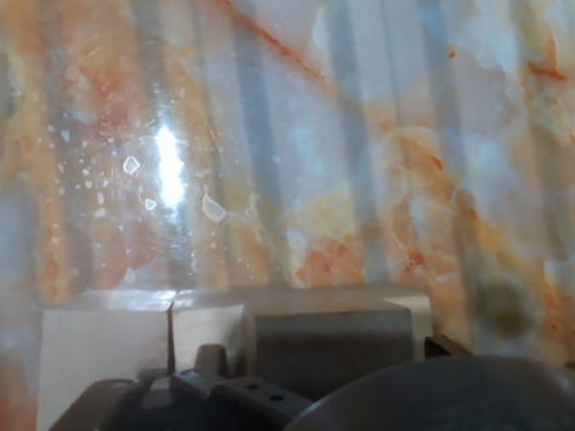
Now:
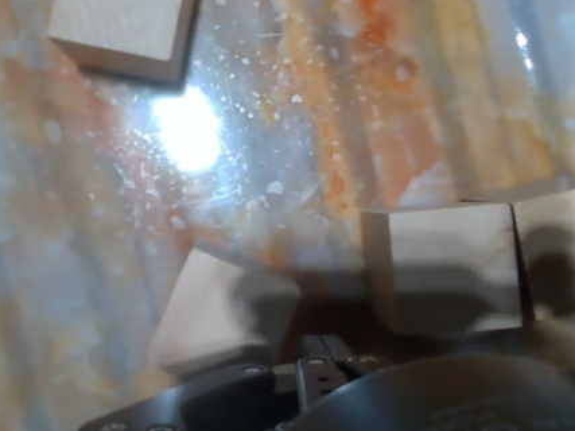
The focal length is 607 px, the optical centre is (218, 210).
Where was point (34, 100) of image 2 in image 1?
out of view
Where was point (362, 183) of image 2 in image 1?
[77, 270]
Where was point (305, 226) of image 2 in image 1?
[11, 308]
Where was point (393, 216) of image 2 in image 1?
[48, 313]
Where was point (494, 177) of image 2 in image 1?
[211, 279]
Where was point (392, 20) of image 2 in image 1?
[127, 112]
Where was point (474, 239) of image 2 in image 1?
[128, 345]
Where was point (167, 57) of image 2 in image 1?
out of view
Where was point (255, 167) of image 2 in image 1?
out of view
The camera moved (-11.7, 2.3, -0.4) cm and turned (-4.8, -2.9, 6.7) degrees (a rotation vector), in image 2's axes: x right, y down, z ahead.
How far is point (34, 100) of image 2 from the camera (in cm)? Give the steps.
In image 1: out of view, so can't triangulate
Estimated depth ~ 29.0 cm
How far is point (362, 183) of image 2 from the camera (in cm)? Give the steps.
In image 1: (77, 270)
Lens distortion: small
Without the rotation = (77, 270) rotated by (4.8, 2.9, -6.7) degrees = (115, 233)
Parallax in x = 115 - 362 = -247 px
Pixels from centre = 115 - 218 = -103 px
Depth = (focal length * move right - pixels from centre * move ahead) / parallax = (607 * (-11.7) - (-103) * (-0.4)) / (-247) = (-7101.9 - 41.2) / (-247) = -7143.1 / (-247) = 28.9 cm
